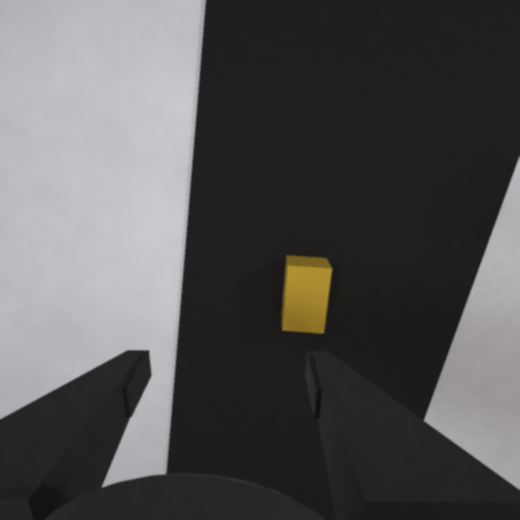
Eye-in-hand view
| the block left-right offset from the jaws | Right by 41 mm. |
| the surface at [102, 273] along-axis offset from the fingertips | 133 mm. |
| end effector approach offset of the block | 100 mm. |
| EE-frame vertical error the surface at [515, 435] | Down by 150 mm. |
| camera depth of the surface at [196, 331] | 256 mm. |
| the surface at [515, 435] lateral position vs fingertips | Right by 222 mm. |
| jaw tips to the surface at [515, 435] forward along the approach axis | 116 mm. |
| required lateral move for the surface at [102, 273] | Left. |
